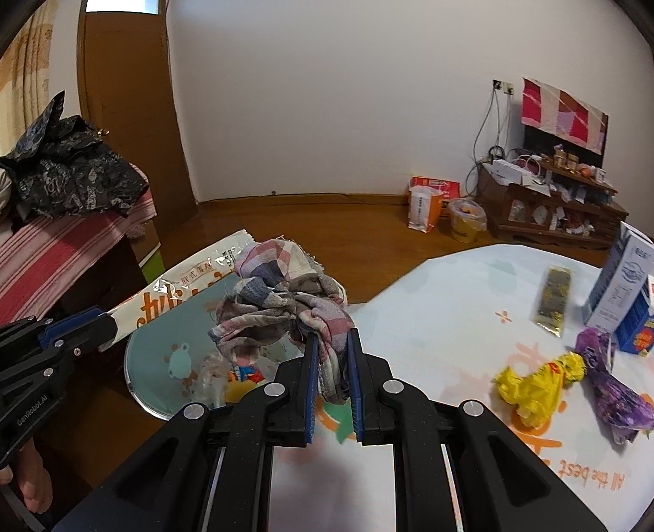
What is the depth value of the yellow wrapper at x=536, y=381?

5.1 in

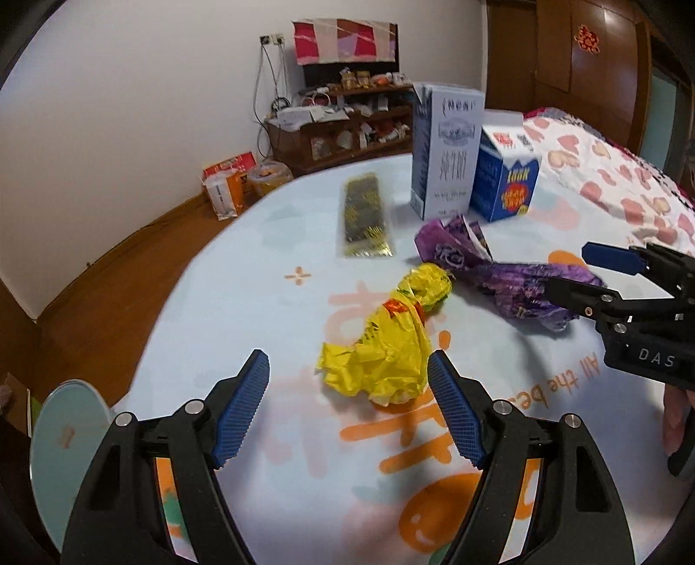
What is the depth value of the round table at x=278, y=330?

6.7 in

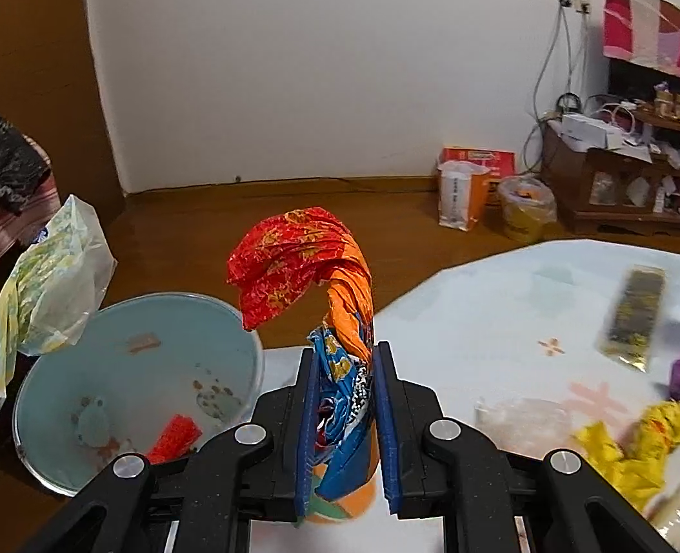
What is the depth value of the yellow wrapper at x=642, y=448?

5.8 in

